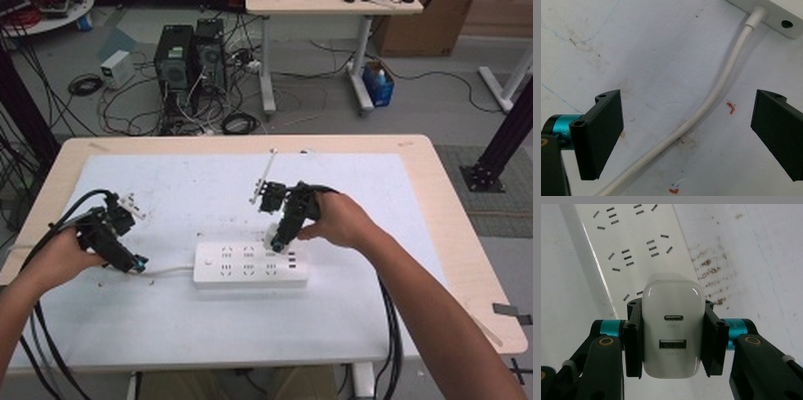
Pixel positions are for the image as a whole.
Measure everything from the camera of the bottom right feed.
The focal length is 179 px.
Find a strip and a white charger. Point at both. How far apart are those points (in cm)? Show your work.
Strip: pixel (636, 249), depth: about 16.9 cm
White charger: pixel (673, 330), depth: about 8.9 cm
Offset across the image: about 6.9 cm
Depth offset = 16.9 - 8.9 = 8.0 cm
Straight-line distance = sqrt(offset across the image^2 + depth offset^2) = sqrt(6.9^2 + 8.0^2) = 10.6 cm
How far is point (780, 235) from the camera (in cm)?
19.1
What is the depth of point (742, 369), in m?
0.064
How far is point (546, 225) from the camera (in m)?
0.199
